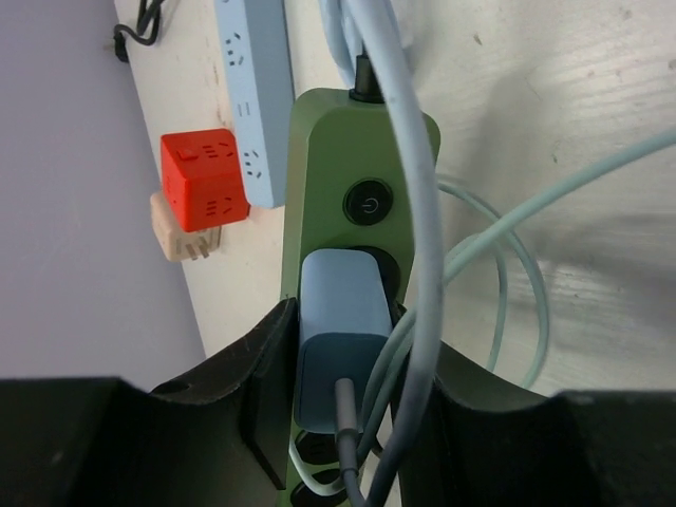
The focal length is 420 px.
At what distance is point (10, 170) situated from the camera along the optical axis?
54.9 cm

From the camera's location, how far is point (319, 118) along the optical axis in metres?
0.122

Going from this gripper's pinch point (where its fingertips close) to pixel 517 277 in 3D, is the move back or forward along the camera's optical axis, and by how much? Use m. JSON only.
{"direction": "forward", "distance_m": 0.018}

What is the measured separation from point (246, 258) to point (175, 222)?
0.081m

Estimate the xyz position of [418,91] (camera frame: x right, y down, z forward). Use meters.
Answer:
(0.032, -0.075, 0.183)

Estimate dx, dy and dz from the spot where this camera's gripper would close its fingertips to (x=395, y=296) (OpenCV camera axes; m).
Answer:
(0.020, -0.004, 0.010)

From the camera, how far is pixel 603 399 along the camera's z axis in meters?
0.034

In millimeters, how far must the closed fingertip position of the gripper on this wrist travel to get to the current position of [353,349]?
33

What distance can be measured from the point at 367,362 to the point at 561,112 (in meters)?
0.104

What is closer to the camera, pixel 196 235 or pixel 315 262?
pixel 315 262

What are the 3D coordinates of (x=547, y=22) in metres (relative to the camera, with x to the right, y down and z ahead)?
(0.065, -0.077, 0.133)

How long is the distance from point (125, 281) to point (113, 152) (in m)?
0.196

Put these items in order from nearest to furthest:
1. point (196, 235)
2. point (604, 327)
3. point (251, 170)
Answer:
point (604, 327) < point (251, 170) < point (196, 235)

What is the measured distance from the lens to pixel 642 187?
124mm

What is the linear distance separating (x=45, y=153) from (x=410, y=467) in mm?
670

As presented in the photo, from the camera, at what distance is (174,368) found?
704mm

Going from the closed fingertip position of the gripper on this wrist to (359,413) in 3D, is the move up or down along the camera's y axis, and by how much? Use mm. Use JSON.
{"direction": "down", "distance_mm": 28}

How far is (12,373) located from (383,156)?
0.683 metres

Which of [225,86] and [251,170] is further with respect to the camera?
[225,86]

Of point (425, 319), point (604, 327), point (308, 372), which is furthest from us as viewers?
point (604, 327)

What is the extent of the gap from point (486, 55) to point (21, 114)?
0.639 m

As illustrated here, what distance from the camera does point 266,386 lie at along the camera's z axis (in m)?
0.088

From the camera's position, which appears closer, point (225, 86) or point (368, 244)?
point (368, 244)

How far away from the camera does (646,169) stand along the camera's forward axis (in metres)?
0.122

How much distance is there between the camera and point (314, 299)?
0.126 meters

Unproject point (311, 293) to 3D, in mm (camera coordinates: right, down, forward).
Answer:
(-11, 10, 129)

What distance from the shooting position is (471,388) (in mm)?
74
